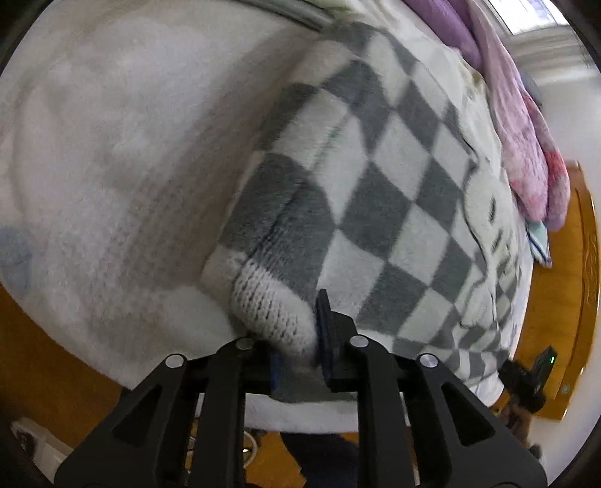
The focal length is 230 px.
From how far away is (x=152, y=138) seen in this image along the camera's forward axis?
10.8 cm

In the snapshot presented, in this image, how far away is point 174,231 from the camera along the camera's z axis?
12.2 cm

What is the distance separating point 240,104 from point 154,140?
61mm

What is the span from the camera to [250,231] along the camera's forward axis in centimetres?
8.6

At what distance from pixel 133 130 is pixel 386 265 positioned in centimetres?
18.4

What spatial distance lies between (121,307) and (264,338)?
4.24 inches

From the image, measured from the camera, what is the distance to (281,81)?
0.138m

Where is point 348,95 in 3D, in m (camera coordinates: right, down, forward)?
(0.025, -0.076, 0.100)

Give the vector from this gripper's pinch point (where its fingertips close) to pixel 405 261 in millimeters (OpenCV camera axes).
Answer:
(72, -22, 16)

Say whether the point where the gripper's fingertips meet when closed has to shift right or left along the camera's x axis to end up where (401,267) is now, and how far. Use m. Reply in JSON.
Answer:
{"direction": "right", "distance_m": 0.069}

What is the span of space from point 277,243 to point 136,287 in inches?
4.01

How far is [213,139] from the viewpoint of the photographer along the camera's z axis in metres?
0.125

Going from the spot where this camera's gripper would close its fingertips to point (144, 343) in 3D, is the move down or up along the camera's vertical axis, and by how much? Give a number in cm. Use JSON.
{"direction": "down", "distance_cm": 3.2}

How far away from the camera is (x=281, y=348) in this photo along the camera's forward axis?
7.9 cm

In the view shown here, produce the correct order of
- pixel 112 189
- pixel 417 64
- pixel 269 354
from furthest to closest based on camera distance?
pixel 417 64 → pixel 112 189 → pixel 269 354

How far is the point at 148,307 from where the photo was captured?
0.120m

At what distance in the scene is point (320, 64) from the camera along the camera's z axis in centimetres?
9.7

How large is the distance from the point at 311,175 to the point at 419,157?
99 millimetres

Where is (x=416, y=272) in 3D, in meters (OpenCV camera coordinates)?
(0.085, 0.022, 0.152)

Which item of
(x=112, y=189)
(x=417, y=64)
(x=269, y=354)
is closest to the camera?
(x=269, y=354)

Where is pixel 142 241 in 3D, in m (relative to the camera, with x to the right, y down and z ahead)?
(-0.094, -0.001, 0.114)

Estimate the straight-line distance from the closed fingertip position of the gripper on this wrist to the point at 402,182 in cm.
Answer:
10.1

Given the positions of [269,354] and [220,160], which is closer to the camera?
[269,354]

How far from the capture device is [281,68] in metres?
0.137

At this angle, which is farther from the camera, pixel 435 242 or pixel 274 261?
pixel 435 242

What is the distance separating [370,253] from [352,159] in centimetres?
5.7
